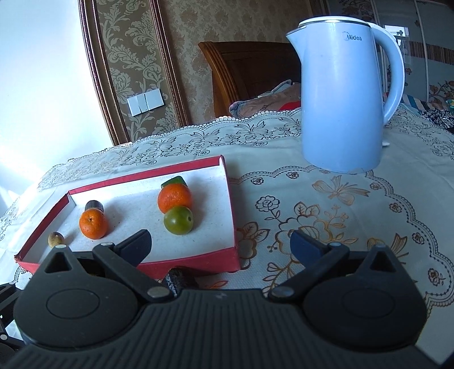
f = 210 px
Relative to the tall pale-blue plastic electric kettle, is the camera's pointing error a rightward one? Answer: no
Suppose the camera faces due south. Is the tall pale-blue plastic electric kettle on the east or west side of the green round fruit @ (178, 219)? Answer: west
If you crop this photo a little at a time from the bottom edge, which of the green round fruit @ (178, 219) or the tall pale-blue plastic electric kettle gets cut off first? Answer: the green round fruit
